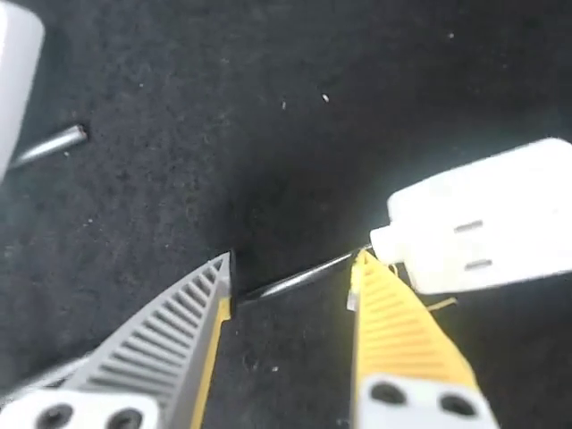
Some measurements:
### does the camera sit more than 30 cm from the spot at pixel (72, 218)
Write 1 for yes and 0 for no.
0

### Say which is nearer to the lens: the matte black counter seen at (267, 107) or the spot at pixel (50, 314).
It looks like the matte black counter seen at (267, 107) is nearer.

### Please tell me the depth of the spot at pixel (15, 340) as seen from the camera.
Around 14.7 cm.

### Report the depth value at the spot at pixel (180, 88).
It's 12.0 cm away.

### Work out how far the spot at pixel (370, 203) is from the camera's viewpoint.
Looks like 13.2 cm.

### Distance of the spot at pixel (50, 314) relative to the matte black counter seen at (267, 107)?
roughly 10.5 cm

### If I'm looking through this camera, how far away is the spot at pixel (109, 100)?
That's 12.2 cm.

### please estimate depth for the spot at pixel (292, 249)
Around 13.7 cm.

